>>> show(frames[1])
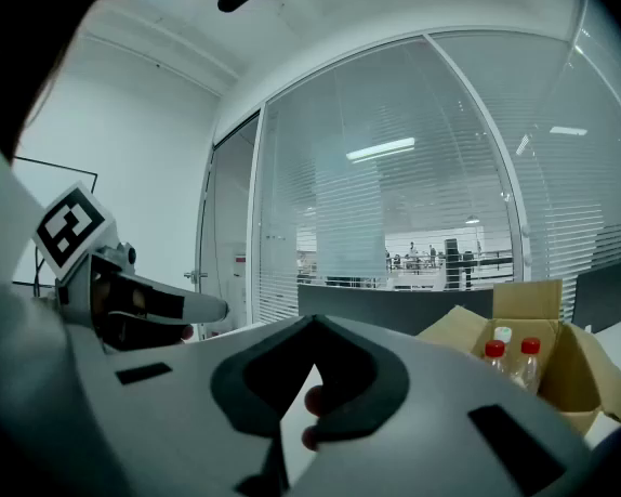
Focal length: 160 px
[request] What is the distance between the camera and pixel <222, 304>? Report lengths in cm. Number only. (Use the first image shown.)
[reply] 15.3
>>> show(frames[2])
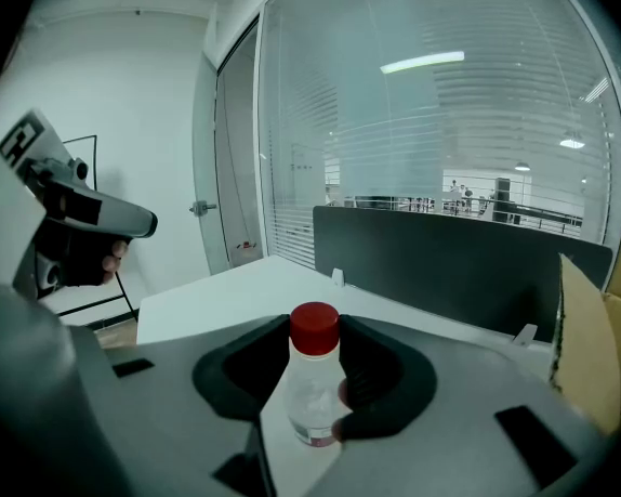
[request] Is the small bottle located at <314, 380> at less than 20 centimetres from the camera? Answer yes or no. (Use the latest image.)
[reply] no
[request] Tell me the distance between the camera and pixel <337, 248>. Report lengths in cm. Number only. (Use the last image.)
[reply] 49.5
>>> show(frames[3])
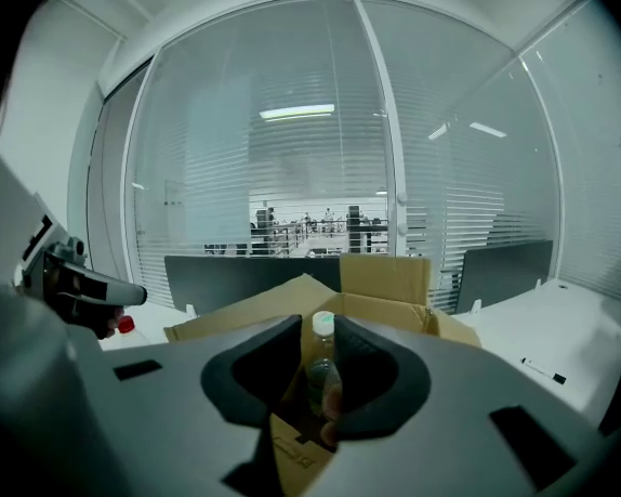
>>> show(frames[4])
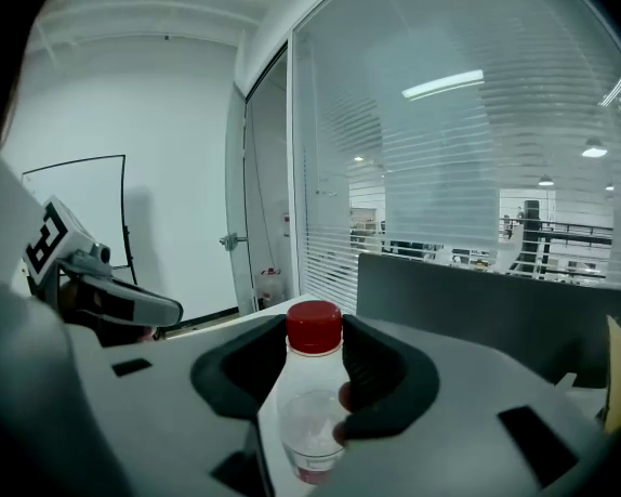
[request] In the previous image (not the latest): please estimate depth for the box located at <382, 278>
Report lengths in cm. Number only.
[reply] 28.4
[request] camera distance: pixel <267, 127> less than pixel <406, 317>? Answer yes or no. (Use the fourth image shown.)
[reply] no
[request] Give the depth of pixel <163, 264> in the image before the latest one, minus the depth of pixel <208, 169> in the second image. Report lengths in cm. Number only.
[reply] -68.7
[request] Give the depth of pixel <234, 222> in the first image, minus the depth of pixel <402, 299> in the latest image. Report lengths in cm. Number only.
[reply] 170.2
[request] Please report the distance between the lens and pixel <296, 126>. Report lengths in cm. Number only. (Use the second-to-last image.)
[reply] 46.3
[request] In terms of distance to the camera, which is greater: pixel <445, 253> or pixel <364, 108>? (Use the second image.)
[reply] pixel <364, 108>
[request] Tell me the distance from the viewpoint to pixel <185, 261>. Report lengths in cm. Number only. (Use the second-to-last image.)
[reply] 52.3
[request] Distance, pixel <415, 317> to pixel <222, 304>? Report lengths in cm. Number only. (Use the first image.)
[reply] 55.8
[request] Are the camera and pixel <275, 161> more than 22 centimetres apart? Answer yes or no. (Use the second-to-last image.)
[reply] yes
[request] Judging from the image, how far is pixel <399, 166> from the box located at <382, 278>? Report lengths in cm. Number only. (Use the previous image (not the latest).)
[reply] 35.7
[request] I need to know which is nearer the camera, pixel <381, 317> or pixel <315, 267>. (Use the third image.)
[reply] pixel <381, 317>
